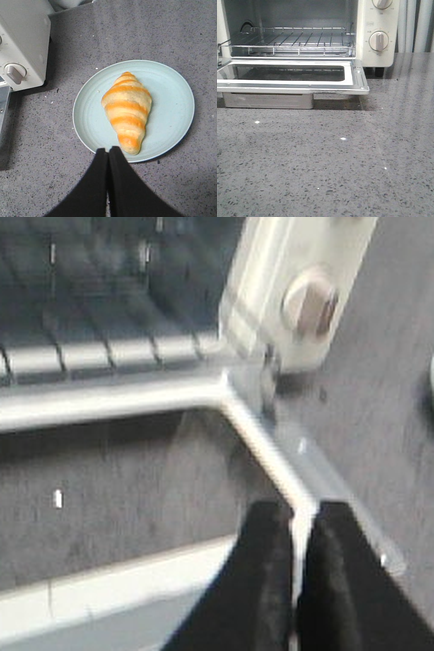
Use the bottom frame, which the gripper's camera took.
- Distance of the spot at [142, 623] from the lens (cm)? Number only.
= 32.5
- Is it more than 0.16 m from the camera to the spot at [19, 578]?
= Yes.
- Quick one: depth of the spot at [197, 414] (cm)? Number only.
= 49.5
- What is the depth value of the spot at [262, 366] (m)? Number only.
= 0.473
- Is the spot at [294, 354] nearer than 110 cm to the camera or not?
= Yes.
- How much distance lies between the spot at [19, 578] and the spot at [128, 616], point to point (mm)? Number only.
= 69
